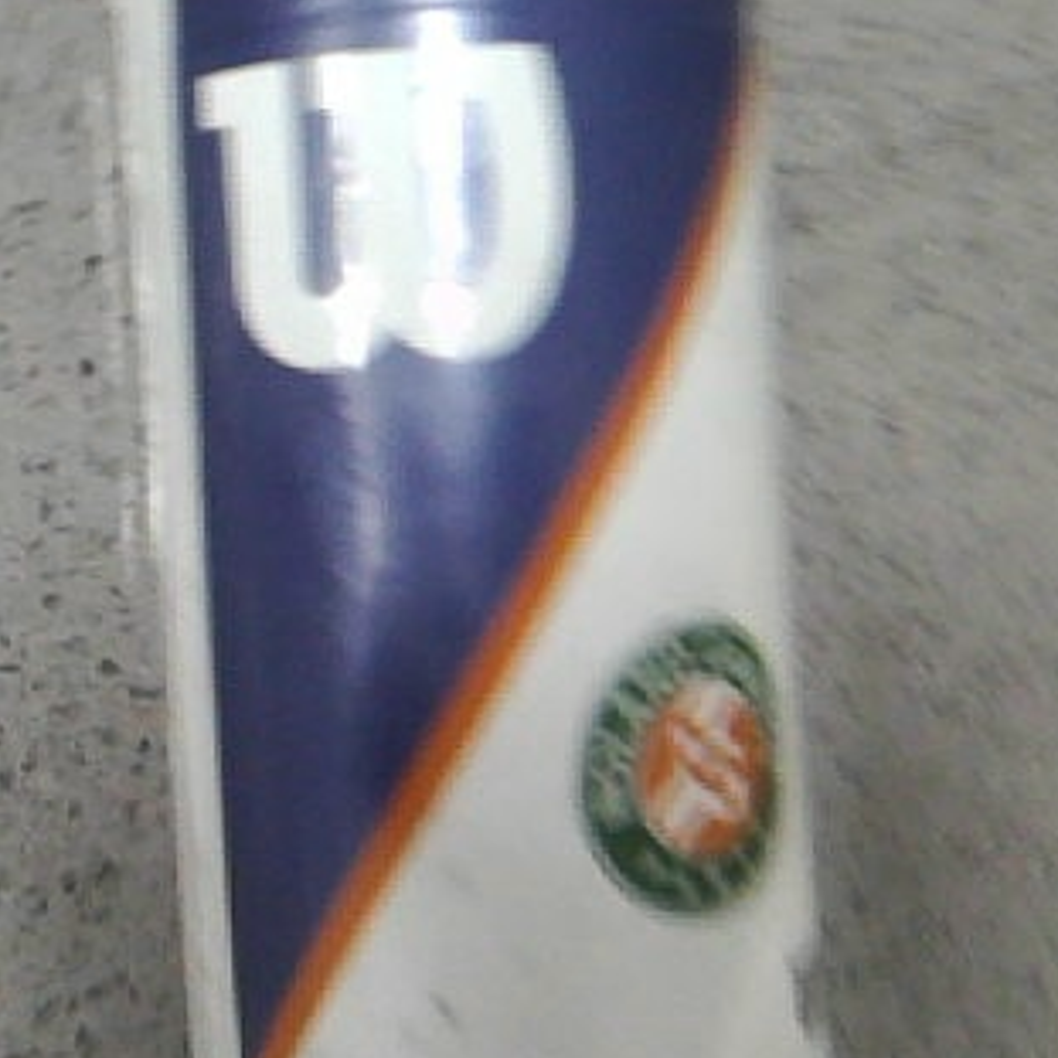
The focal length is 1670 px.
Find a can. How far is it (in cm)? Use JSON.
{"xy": [443, 147], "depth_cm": 15.7}
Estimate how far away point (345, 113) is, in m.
0.157
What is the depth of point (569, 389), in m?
0.161
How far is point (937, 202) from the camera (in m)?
0.258
